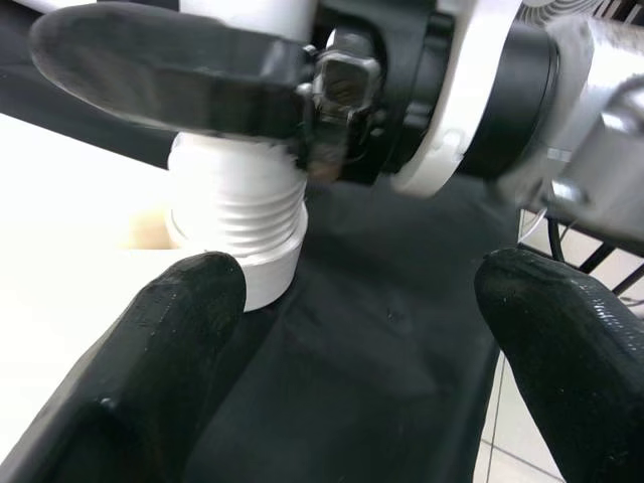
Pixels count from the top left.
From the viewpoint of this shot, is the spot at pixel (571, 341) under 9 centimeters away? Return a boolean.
true
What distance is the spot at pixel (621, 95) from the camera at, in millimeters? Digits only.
97
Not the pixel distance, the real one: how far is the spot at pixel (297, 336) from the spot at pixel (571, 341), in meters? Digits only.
0.121
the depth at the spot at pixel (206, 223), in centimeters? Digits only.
14.0
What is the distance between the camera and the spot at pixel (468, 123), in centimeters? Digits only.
9.5
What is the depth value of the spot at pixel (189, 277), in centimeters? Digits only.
7.7
